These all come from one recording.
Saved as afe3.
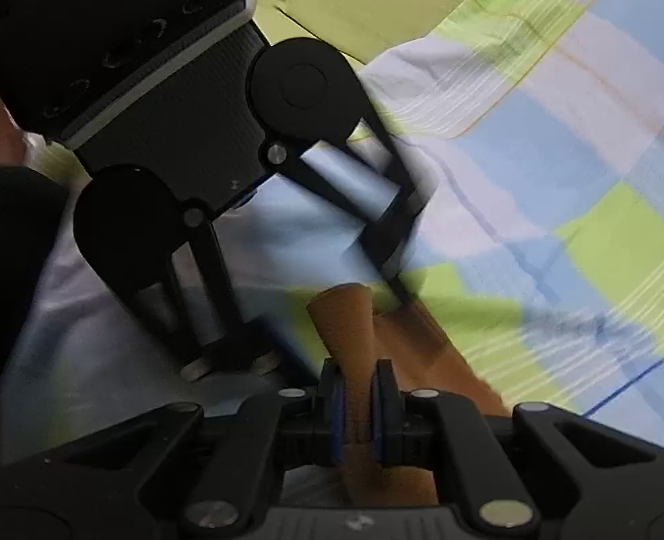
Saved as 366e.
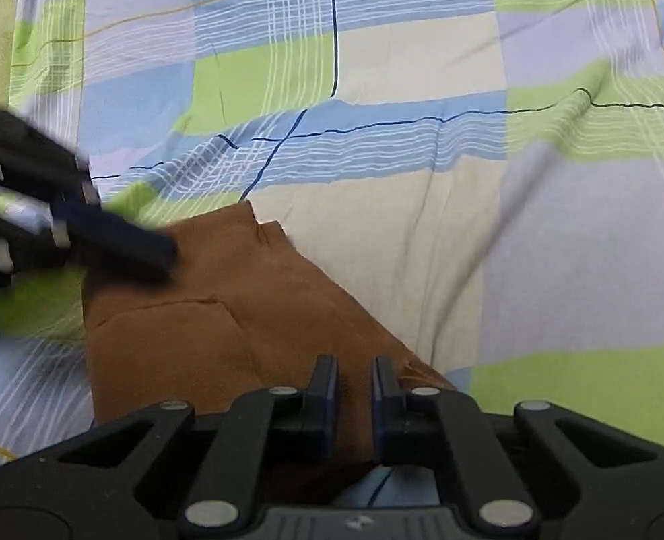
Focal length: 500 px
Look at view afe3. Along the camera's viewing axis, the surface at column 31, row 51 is 0.11 meters out.
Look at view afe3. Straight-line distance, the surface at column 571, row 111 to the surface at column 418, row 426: 0.52 meters.
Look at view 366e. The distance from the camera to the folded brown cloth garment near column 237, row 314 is 0.18 meters.
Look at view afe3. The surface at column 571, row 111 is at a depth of 0.50 meters.
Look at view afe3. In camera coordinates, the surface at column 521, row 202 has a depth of 0.45 meters.
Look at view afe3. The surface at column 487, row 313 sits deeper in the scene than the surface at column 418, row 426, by 0.22 meters.
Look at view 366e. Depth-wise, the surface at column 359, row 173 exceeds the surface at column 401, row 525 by 0.24 meters.
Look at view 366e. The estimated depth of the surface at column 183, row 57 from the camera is 0.53 meters.
